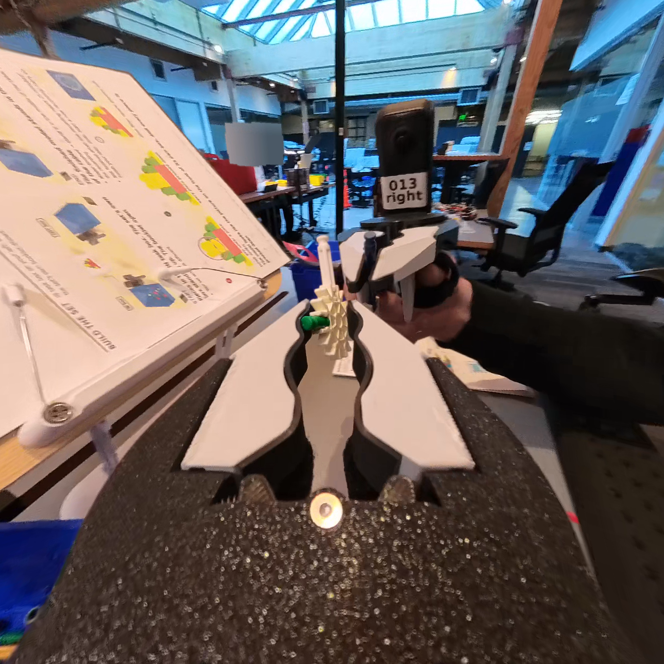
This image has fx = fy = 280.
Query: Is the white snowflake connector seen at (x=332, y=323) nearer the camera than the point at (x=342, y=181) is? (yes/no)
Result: yes
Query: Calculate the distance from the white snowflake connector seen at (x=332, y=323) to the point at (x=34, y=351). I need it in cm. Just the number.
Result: 18.5
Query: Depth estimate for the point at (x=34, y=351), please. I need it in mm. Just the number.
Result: 169
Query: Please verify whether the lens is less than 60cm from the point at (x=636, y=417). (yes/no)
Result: yes
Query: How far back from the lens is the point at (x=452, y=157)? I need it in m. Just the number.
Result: 2.280
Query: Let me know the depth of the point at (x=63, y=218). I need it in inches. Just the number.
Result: 8.4
